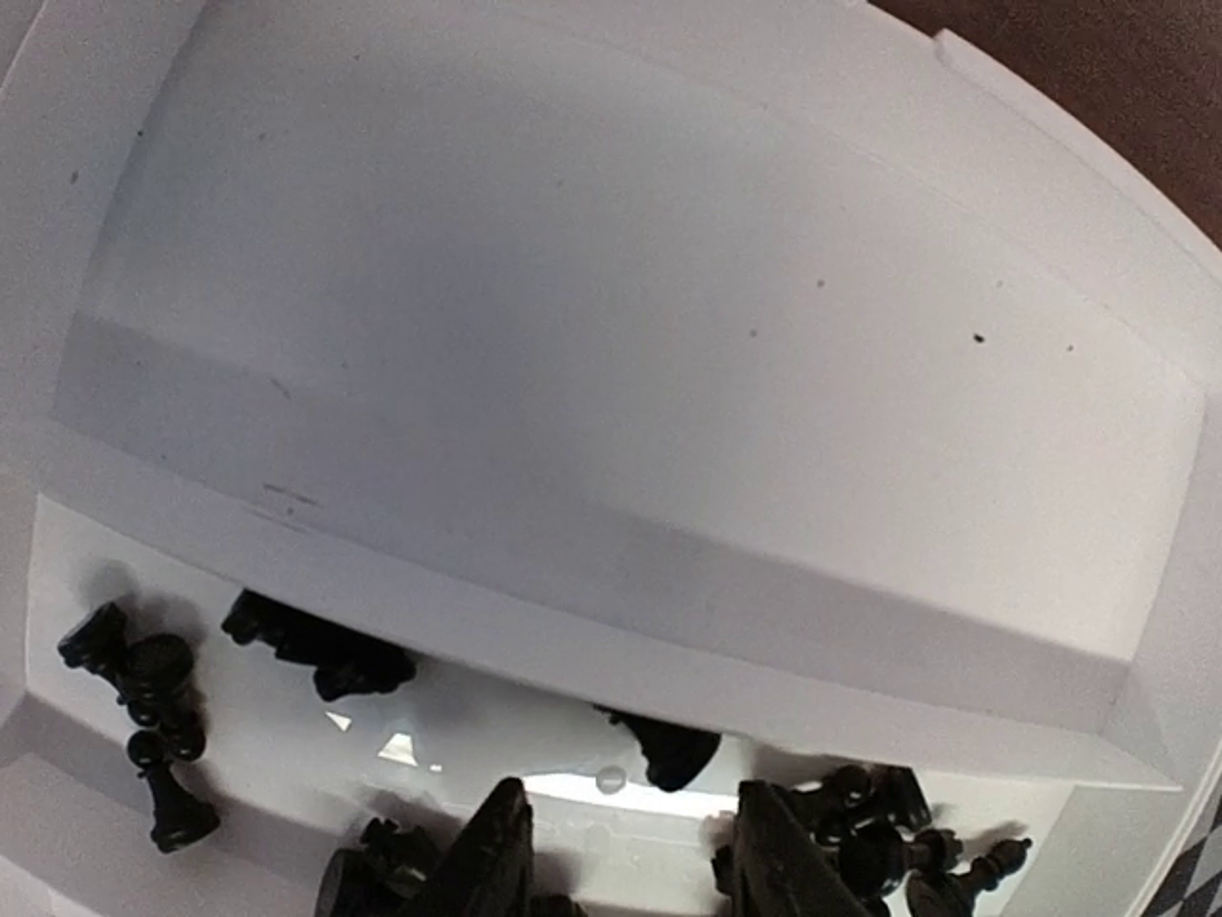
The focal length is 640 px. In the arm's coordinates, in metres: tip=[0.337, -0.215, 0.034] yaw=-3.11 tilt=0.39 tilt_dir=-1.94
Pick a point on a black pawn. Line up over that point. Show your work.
Black pawn: pixel (676, 753)
Going straight down, the gripper lands at: (617, 754)
Error right in the picture ≈ 0.009 m
Error up in the picture ≈ 0.005 m
Picture right, in the arm's axes = (cos(yaw), sin(yaw)) = (cos(-3.11), sin(-3.11)) = (-1.000, -0.032)
Picture up, in the arm's axes = (-sin(yaw), cos(yaw)) = (0.032, -1.000)
Move = error right * picture right + error up * picture up = 0.009 * (-1.000, -0.032) + 0.005 * (0.032, -1.000) = (-0.009, -0.005) m
New position = tip + move = (0.337, -0.215) + (-0.009, -0.005) = (0.328, -0.220) m
Distance to move = sqrt((-0.009)^2 + (-0.005)^2) = 0.010 m
Already lined up (within 0.02 m)? 0.010 < 0.02, so yes
